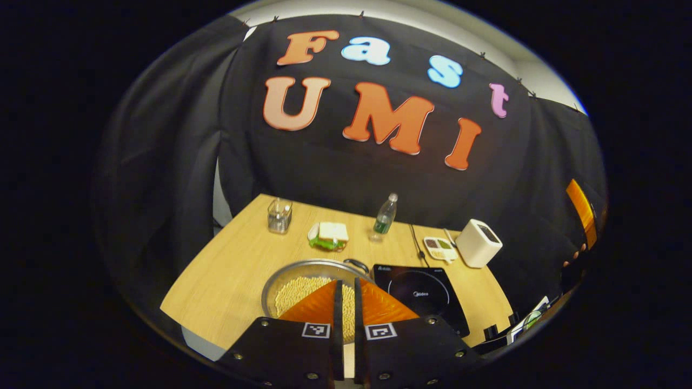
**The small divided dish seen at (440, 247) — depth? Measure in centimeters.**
58.9 cm, roughly.

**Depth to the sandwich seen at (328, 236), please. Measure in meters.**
0.517 m.

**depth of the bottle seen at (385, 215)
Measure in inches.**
The depth is 21.4 in.

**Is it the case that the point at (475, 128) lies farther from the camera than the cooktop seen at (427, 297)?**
Yes.

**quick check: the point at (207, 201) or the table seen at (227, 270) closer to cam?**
The table seen at (227, 270) is nearer.

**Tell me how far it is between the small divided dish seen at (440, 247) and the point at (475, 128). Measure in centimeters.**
Looks like 59.9 cm.

